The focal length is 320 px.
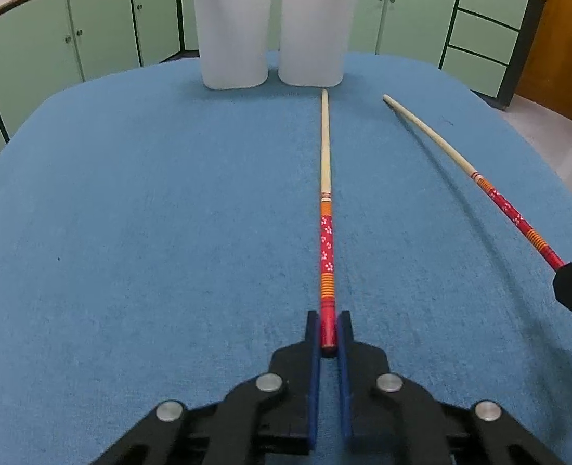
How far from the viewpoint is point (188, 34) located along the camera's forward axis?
1.799 meters

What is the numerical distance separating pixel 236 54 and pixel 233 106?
54 millimetres

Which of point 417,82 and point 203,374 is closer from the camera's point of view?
point 203,374

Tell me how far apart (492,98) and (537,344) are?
1.902m

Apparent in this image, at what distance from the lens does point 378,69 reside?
1.130 ft

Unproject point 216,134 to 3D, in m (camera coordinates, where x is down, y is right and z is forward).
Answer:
(-0.074, -0.054, 0.232)

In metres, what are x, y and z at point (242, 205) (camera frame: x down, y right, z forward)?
(-0.015, -0.025, 0.180)

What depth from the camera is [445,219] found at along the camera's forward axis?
0.173 meters

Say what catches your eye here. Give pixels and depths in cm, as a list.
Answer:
- blue cloth table [117,226]: 17.1 cm
- white two-compartment holder [309,25]: 24.1 cm

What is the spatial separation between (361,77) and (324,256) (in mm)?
258

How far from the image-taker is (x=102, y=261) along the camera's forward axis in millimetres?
155

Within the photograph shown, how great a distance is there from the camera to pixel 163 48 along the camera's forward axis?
1.712 meters

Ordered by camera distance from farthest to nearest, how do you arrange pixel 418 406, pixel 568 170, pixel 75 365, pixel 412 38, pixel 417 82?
pixel 412 38 > pixel 568 170 > pixel 417 82 > pixel 75 365 > pixel 418 406

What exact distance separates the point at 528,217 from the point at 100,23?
180.3cm

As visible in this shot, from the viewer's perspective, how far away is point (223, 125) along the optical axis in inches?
9.50

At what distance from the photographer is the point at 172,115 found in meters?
0.258

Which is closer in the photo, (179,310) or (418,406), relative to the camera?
(418,406)

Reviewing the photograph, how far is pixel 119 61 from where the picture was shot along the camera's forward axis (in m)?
1.399
